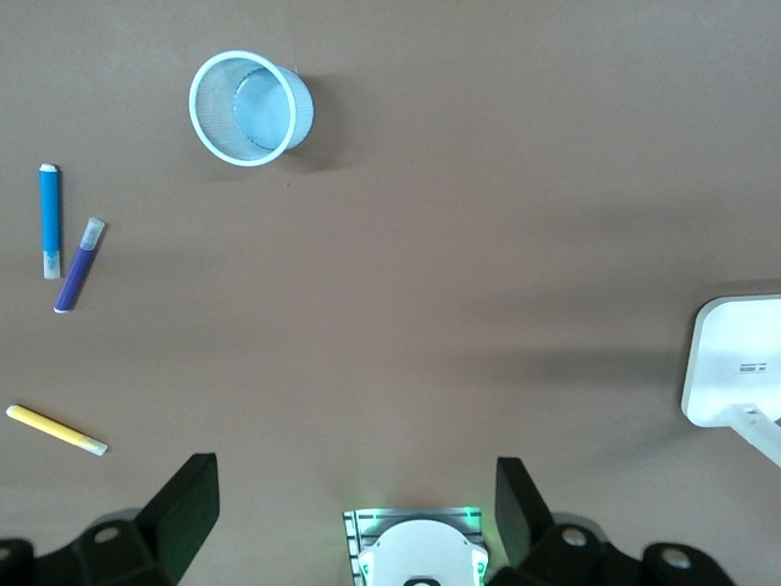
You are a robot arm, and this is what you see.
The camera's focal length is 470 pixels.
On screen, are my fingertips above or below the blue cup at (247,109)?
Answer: below
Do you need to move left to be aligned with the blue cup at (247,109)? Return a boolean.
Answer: true
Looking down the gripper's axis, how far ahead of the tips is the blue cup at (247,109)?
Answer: about 341 millimetres
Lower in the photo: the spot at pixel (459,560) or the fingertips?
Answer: the spot at pixel (459,560)
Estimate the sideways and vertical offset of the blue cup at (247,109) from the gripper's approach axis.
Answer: left by 135 millimetres, then up by 210 millimetres
